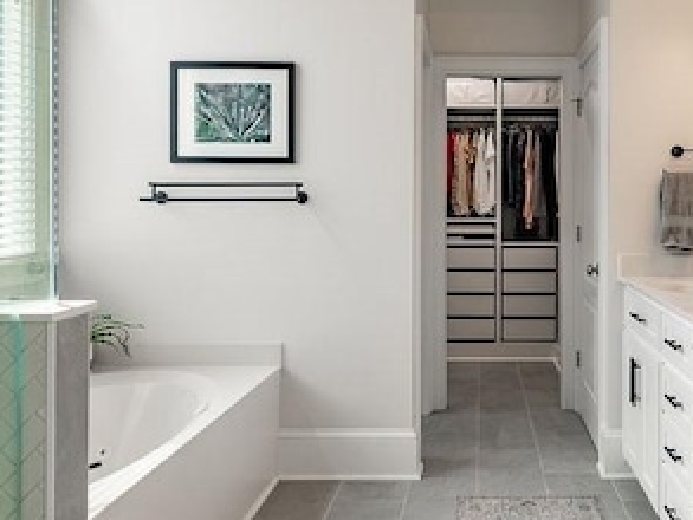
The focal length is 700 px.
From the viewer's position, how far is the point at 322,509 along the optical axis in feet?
10.0

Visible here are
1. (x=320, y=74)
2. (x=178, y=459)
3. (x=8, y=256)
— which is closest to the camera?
(x=8, y=256)

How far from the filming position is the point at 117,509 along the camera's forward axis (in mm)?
2024

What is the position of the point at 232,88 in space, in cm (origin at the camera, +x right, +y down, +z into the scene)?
(-50, -79, 327)

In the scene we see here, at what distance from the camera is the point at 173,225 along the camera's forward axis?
342 cm

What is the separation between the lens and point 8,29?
5.08 ft

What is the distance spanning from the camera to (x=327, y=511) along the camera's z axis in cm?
303

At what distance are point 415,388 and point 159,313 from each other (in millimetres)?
1225

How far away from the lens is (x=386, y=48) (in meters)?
3.16

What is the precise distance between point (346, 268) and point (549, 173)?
2.65 m

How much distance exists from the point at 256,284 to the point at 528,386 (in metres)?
2.25

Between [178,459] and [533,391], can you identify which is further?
[533,391]

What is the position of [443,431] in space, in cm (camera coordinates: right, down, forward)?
(55, 93, 392)

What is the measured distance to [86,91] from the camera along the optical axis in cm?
342

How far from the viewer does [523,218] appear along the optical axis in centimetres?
534

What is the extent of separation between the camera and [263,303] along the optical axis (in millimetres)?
3381

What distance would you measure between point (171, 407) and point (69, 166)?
1199 millimetres

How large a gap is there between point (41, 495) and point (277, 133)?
76.8 inches

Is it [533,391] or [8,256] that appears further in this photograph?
[533,391]

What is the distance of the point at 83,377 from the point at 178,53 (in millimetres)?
1960

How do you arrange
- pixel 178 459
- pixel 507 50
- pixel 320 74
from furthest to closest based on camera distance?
pixel 507 50
pixel 320 74
pixel 178 459

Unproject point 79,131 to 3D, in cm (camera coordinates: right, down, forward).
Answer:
(-119, -61, 344)

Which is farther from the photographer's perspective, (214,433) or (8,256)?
(214,433)
